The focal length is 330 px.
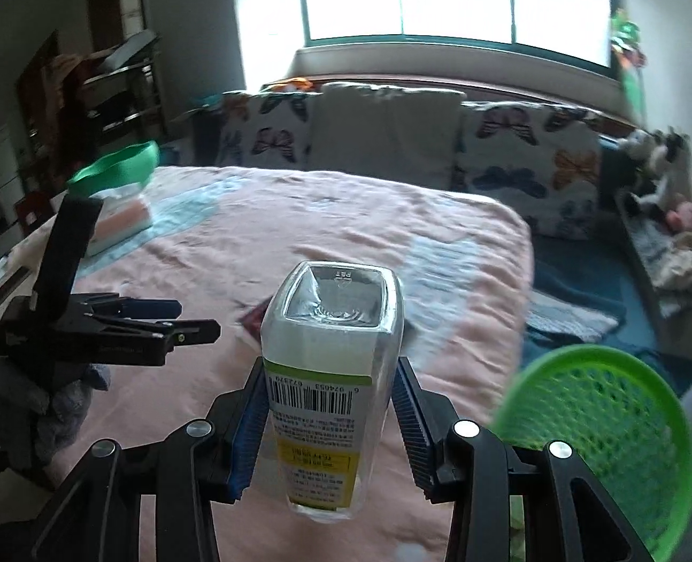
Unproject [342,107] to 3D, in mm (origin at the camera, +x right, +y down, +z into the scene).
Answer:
(-8, -680, 1171)

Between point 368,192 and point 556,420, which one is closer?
point 556,420

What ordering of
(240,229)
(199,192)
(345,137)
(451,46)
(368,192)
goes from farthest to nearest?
(451,46), (345,137), (199,192), (368,192), (240,229)

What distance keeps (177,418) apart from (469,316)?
1.007 ft

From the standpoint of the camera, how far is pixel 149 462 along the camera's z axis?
6.3cm

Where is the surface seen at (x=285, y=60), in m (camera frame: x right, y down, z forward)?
(-0.369, -1.404, 1.731)

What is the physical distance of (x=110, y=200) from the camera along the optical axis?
51.5 cm

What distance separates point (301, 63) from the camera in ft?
6.052

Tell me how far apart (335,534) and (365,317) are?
179mm

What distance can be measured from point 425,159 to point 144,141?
186.2cm

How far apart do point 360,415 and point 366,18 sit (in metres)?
2.315

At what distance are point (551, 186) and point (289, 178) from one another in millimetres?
877

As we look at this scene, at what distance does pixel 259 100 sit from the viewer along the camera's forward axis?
4.086 ft

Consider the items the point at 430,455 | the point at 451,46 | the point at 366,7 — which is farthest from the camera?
the point at 366,7

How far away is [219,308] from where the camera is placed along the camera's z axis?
1.202ft

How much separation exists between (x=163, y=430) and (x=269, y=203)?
430mm

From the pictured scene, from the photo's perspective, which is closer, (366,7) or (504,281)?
(504,281)

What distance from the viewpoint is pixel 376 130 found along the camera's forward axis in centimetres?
112.9

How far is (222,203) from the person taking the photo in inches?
23.60

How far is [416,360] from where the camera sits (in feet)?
0.979

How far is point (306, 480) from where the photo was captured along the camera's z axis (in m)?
0.116

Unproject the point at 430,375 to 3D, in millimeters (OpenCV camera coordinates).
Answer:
(77, 85, 283)

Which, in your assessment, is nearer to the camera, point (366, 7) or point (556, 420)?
point (556, 420)
